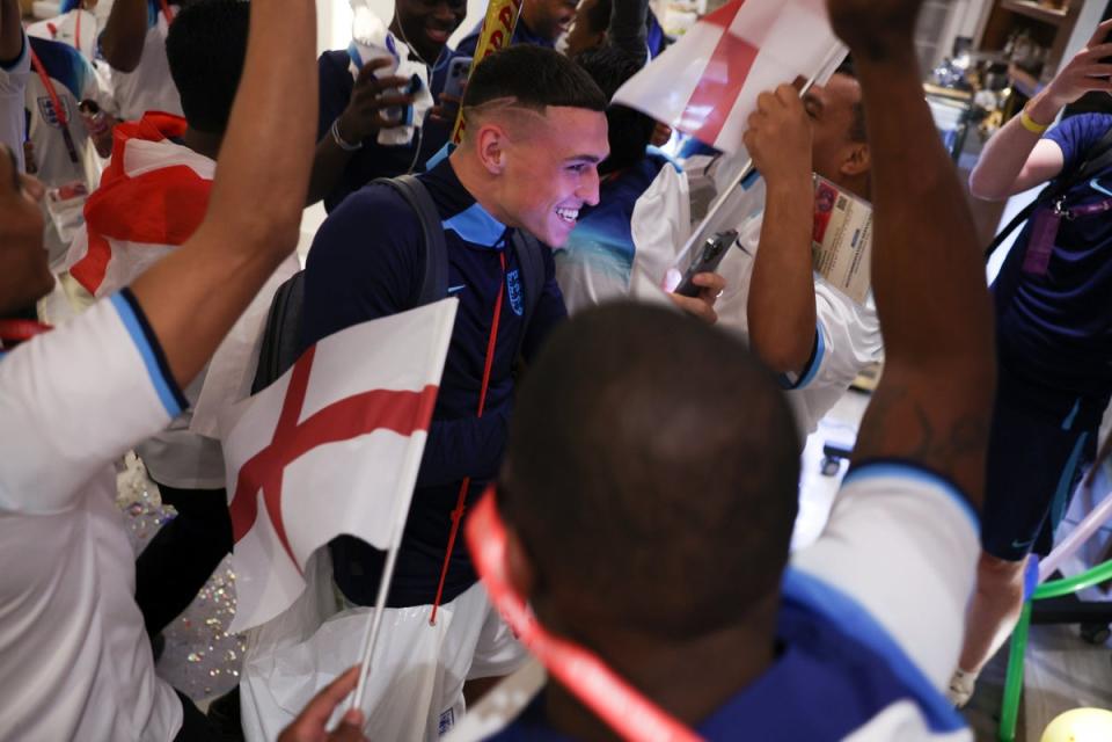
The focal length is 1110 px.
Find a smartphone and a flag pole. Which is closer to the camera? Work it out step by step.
Smartphone: at (707, 261), depth ≈ 146.0 cm
Flag pole: at (396, 535), depth ≈ 95.7 cm
Depths: 95.7 < 146.0
Closer: flag pole
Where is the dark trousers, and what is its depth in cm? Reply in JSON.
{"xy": [182, 554], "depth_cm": 162.4}
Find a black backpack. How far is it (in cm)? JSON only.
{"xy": [430, 289], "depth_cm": 125.2}
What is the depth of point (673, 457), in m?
0.709
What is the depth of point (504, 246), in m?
1.347
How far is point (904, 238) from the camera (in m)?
0.887
